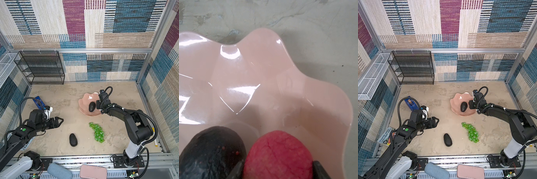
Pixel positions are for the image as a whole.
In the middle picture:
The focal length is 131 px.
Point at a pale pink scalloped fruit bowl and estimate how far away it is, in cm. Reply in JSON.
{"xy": [255, 72], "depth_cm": 17.3}
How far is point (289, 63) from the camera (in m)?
0.146
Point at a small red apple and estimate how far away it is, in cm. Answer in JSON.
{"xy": [278, 142], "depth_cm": 9.3}
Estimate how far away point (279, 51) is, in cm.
14.8
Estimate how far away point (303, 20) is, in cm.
22.6
